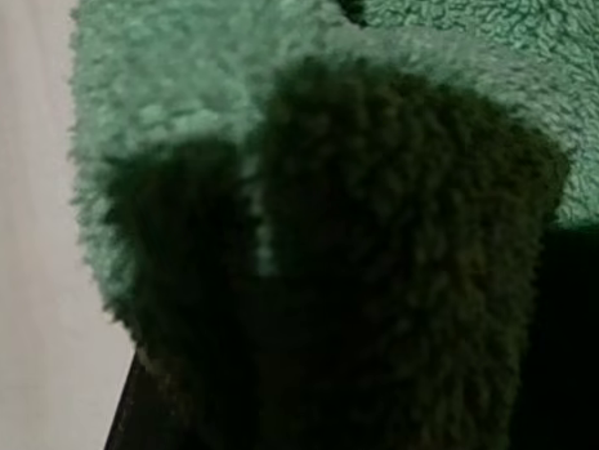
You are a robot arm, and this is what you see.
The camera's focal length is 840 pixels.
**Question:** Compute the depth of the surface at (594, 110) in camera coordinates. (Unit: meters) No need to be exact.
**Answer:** 0.11 m

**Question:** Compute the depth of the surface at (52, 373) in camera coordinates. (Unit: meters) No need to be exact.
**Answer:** 0.17 m

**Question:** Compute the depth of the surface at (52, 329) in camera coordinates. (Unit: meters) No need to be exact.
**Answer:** 0.17 m

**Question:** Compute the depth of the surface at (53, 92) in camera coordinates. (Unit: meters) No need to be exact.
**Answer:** 0.17 m

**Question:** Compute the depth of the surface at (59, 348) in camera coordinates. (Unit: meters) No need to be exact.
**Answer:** 0.17 m

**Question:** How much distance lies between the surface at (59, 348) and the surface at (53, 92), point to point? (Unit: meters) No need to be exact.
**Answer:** 0.05 m

